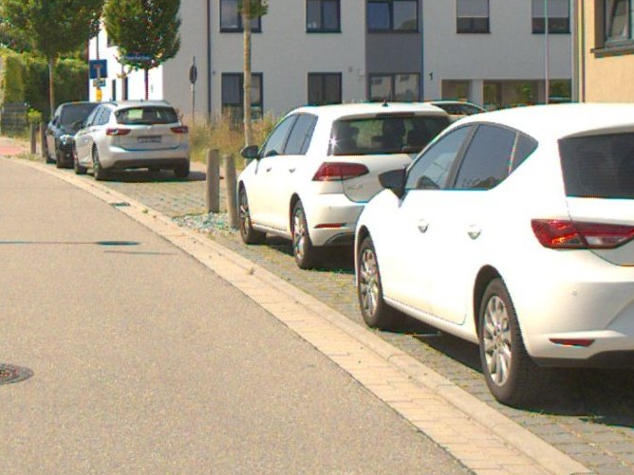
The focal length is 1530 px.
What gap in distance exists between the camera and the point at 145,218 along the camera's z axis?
67.7 ft

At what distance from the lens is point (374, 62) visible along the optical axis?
61.7 meters

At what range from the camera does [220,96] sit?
59.8 meters

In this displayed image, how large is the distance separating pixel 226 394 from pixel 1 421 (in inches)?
52.9

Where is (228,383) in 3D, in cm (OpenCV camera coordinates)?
(-49, 77, 858)

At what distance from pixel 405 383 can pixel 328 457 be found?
205 cm

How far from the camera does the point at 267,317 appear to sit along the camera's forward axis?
11.2m

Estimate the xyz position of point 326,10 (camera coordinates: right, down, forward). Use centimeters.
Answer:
(40, -859, 6118)

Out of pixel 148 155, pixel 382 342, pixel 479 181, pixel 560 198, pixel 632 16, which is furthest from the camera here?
pixel 148 155

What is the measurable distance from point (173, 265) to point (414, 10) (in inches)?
1918

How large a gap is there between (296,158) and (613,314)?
7412 mm

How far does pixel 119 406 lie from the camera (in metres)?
7.74

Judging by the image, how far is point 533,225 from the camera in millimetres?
7790

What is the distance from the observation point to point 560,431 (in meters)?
7.37

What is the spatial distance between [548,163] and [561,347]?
914 millimetres

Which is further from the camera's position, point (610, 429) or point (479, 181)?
point (479, 181)

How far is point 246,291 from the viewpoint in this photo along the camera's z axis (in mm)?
12751

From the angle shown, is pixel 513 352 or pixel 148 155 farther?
pixel 148 155

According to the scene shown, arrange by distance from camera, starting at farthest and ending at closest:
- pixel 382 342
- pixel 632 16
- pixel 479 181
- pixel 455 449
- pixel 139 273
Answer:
pixel 632 16 → pixel 139 273 → pixel 382 342 → pixel 479 181 → pixel 455 449

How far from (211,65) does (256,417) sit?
5262cm

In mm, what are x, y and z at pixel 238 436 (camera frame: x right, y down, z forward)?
(-371, 884, 7260)

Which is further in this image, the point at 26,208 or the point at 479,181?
the point at 26,208

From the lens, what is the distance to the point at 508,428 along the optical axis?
7570 mm
